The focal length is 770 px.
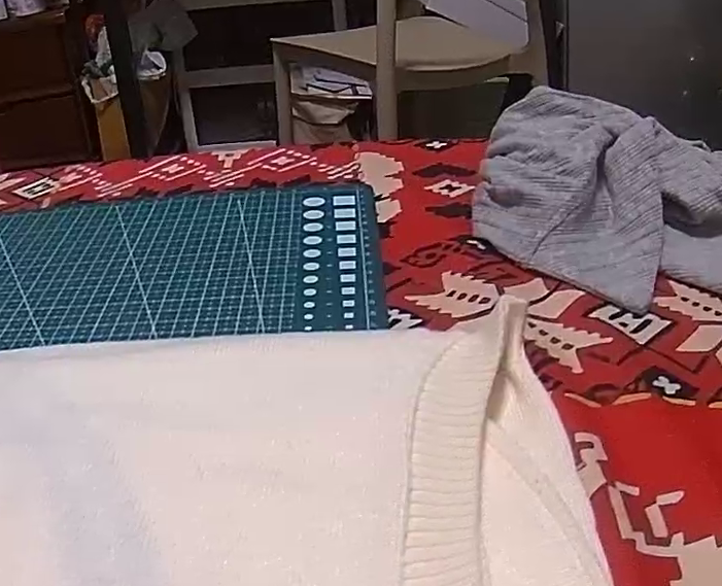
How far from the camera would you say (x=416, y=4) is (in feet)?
5.367

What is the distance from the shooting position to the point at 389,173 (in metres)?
0.524

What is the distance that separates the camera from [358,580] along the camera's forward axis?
0.690 feet

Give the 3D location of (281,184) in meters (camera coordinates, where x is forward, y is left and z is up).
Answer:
(0.518, 0.052, 0.074)

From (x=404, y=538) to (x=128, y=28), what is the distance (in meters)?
1.586

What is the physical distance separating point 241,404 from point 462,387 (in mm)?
82

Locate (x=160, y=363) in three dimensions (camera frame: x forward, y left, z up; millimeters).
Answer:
(302, 81, -28)

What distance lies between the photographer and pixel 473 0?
5.135 feet

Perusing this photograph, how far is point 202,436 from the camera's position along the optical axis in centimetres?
26.3

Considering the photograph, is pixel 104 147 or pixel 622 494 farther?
pixel 104 147

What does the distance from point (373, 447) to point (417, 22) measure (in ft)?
4.185

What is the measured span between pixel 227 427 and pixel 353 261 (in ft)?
0.527

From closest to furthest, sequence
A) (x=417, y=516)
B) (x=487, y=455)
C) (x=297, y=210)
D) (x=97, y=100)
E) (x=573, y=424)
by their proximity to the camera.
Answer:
(x=417, y=516)
(x=487, y=455)
(x=573, y=424)
(x=297, y=210)
(x=97, y=100)

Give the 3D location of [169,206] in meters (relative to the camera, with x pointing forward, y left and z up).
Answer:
(0.487, 0.122, 0.058)

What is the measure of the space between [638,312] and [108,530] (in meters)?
0.268

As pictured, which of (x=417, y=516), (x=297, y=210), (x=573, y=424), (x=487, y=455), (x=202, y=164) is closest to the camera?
(x=417, y=516)

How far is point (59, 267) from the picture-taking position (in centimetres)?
41.8

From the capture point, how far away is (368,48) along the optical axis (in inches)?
47.12

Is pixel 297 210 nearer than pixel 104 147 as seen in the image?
Yes

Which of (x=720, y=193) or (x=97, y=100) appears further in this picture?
(x=97, y=100)

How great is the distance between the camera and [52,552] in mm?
215

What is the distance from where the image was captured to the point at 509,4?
5.110 ft

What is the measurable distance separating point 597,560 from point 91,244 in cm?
34.5
